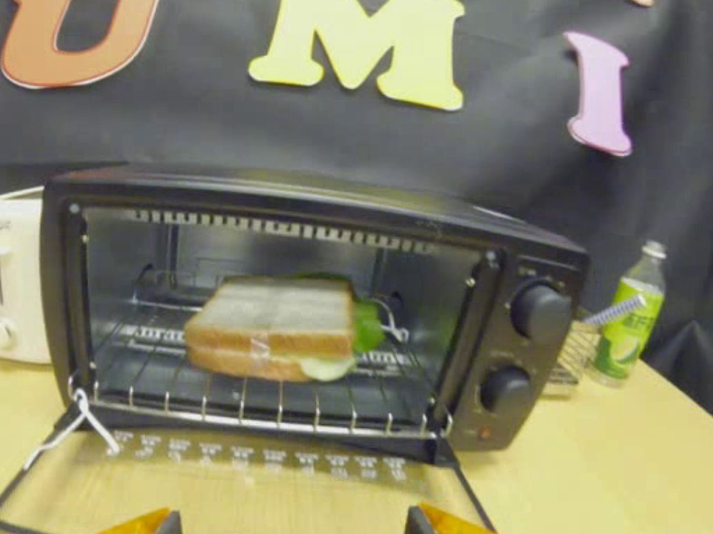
* **Euclidean the surface at (263, 483)–the white toaster at (0, 276):** 0.283 metres
* **farther one between the white toaster at (0, 276) and the green bottle at (632, 326):** the green bottle
* **depth at the toaster oven at (305, 306):** 0.300 metres
* **the surface at (628, 103) depth:** 0.792 metres
* **the surface at (573, 360) distance to camera:** 0.456 metres
* **distance from camera to the surface at (517, 310):** 0.266 metres
* **nearer item, the surface at (683, 406) vs the surface at (263, 483):** the surface at (263, 483)
